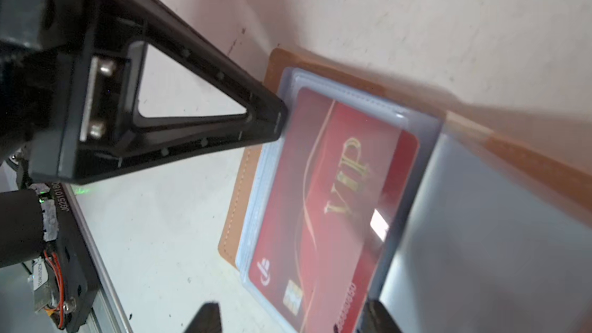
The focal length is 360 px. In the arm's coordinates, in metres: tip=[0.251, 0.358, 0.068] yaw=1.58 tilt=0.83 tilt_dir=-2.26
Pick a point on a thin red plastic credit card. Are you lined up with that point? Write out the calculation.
Thin red plastic credit card: at (331, 208)
Spot straight below the gripper: (369, 268)
Gap right in the image ≈ -0.016 m
Gap up in the image ≈ 0.018 m
Image right, in the arm's axes = (cos(yaw), sin(yaw)) = (cos(1.58), sin(1.58)) = (-0.009, 1.000)
Image up, in the arm's axes = (-sin(yaw), cos(yaw)) = (-1.000, -0.009)
Move = gap right * image right + gap up * image up = -0.016 * (-0.009, 1.000) + 0.018 * (-1.000, -0.009) = (-0.018, -0.016) m
Target = tip + move = (0.251, 0.358) + (-0.018, -0.016) = (0.233, 0.342) m
Length of the move = sqrt((-0.018)^2 + (-0.016)^2) = 0.024 m
Lined up (within 0.02 m)? 0.024 >= 0.02, so no
